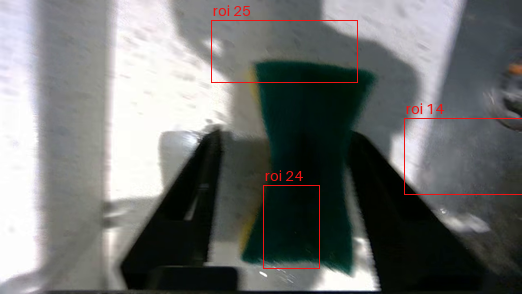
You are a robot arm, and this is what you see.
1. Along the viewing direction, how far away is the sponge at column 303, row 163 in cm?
10.2
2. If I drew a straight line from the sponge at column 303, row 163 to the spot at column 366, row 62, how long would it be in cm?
5.5
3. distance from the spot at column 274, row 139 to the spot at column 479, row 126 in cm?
38.7
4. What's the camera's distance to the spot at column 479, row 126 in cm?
35.4
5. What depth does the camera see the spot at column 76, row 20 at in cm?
10.5
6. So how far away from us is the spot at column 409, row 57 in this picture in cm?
11.7
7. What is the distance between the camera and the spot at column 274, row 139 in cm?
10.2
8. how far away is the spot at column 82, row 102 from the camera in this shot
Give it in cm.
10.9
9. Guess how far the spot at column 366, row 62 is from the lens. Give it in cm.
11.6
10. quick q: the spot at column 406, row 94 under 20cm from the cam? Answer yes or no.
Yes
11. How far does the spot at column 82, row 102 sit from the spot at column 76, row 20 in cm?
3.3
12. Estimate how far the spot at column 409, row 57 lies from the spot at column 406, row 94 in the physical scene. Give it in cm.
1.6
